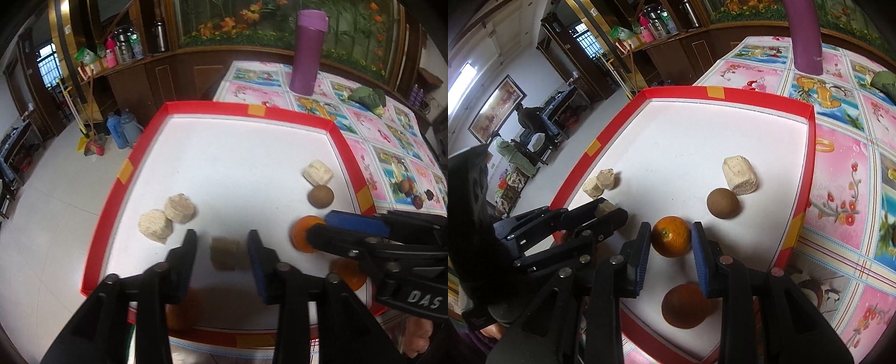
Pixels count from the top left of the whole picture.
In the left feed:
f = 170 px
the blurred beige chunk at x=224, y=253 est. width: 19 millimeters.
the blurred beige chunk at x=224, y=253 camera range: 115 millimeters.
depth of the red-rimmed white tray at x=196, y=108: 228 millimeters.
